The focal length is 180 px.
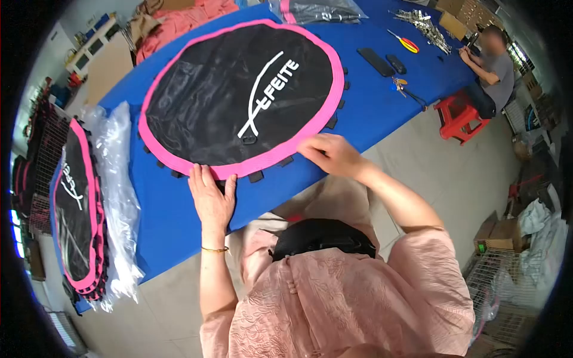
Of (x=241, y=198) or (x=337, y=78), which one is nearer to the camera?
(x=241, y=198)

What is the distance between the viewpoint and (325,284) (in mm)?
226

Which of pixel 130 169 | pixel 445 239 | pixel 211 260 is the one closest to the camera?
pixel 445 239

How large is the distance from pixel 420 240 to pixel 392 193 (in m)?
0.112

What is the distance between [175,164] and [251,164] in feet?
0.732

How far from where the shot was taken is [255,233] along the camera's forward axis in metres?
0.537

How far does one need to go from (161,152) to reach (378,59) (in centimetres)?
83.1

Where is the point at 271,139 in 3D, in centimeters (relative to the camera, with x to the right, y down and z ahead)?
(-5.5, -9.6, 45.5)

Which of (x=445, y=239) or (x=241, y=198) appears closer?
(x=445, y=239)

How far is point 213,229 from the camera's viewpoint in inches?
14.08

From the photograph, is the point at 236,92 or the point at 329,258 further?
the point at 236,92

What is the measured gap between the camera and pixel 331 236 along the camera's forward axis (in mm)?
400

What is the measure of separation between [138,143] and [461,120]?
96.35 inches

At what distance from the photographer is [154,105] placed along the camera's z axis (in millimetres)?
475

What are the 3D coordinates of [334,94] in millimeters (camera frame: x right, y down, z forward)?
(121, -245, 493)

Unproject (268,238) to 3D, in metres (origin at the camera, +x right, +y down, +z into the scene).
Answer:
(-0.073, 0.182, 0.528)

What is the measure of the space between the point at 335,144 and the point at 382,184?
12.6 cm

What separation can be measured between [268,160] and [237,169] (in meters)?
0.081

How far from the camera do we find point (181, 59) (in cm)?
54.7

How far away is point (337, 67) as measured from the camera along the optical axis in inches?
20.74

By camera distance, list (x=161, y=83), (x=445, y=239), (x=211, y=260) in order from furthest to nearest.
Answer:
(x=161, y=83)
(x=211, y=260)
(x=445, y=239)

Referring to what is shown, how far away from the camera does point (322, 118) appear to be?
1.544ft

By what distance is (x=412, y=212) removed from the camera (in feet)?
1.014
